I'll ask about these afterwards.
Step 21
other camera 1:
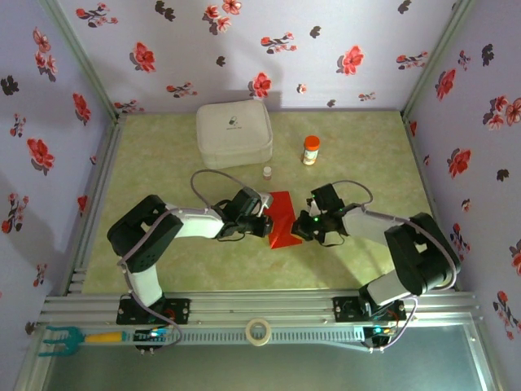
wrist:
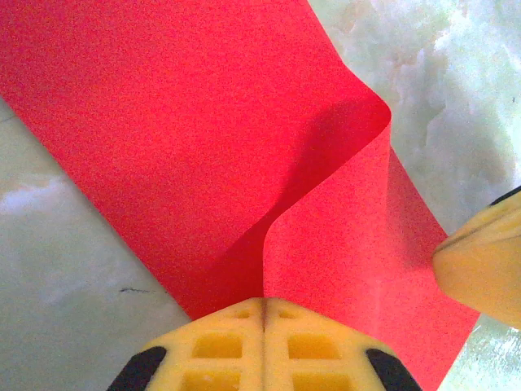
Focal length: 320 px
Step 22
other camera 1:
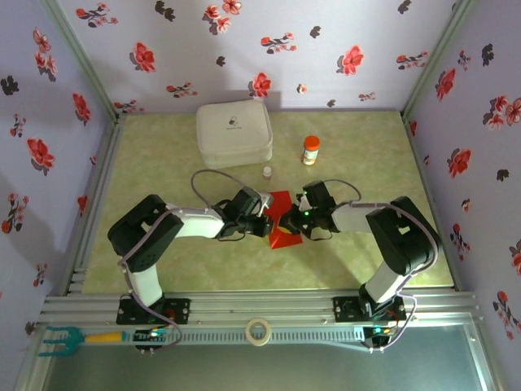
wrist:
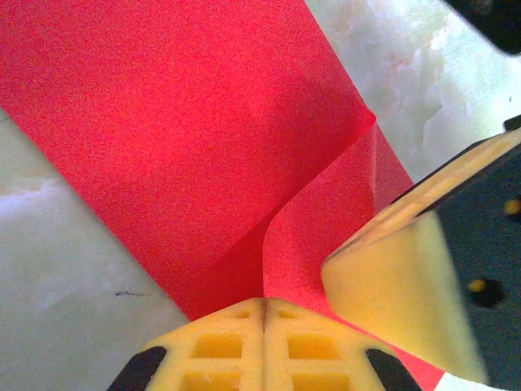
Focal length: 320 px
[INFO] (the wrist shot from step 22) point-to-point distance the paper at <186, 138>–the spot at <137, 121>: 14 millimetres.
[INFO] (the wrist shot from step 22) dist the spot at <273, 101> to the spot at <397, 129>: 61 millimetres.
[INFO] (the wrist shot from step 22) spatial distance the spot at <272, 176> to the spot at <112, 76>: 53 millimetres.
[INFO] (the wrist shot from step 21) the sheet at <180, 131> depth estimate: 89 millimetres.
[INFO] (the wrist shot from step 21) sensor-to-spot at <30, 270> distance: 71 millimetres.
